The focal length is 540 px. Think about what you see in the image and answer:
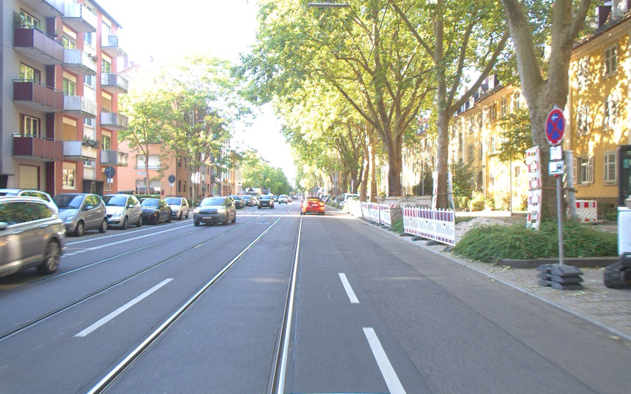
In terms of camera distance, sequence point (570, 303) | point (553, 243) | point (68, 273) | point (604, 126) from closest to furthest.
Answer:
point (570, 303) → point (68, 273) → point (553, 243) → point (604, 126)

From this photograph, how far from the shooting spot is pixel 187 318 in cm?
692

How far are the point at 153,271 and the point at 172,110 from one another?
48969mm

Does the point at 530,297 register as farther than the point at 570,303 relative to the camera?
Yes

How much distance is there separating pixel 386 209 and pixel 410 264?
13.9 metres

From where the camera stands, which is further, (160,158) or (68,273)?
(160,158)

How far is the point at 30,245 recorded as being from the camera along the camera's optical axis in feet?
32.1

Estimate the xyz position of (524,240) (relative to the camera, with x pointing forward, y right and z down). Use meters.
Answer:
(12.15, 4.69, 0.93)

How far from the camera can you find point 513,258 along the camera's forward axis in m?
11.9

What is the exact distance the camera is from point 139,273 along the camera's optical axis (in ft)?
35.5

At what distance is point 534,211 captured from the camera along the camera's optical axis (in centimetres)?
1387

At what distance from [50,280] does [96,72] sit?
97.5 ft

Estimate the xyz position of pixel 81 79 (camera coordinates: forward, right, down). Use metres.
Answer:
(37.17, -15.97, -7.68)

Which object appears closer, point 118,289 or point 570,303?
point 570,303

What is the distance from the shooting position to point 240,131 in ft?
238

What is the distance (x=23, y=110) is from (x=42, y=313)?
27.0 m

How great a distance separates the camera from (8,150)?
28.8m

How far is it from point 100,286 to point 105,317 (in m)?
2.58

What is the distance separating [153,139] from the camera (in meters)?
56.6

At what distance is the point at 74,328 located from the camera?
21.0 feet

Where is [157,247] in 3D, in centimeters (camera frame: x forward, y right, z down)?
(1630, -472, 144)

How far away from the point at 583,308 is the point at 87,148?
109 ft

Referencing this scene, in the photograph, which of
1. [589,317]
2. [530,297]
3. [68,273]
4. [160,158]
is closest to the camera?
[589,317]
